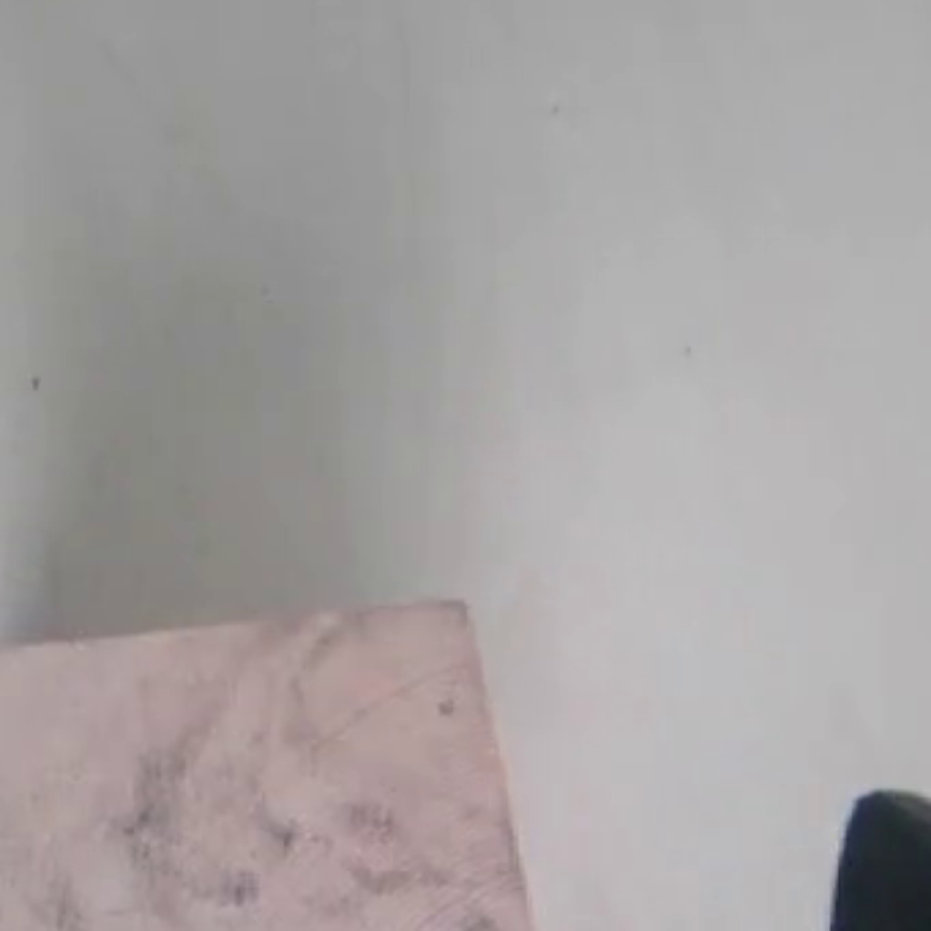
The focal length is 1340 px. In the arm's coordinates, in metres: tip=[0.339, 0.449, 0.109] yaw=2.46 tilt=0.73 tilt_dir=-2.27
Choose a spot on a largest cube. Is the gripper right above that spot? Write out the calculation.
Largest cube: pixel (236, 907)
Spot straight below the gripper: (276, 924)
Error right in the picture ≈ -0.005 m
Error up in the picture ≈ 0.003 m
Picture right, in the arm's axes = (cos(yaw), sin(yaw)) = (cos(2.46), sin(2.46)) = (-0.777, 0.630)
Picture up, in the arm's axes = (-sin(yaw), cos(yaw)) = (-0.630, -0.777)
Move = error right × picture right + error up × picture up = -0.005 × (-0.777, 0.630) + 0.003 × (-0.630, -0.777) = (0.002, -0.005) m
New position = tip + move = (0.339, 0.449) + (0.002, -0.005) = (0.341, 0.444) m
Length of the move = √(0.002² + (-0.005)²) = 0.005 m
Lined up (within 0.02 m)? 0.005 < 0.02, so yes
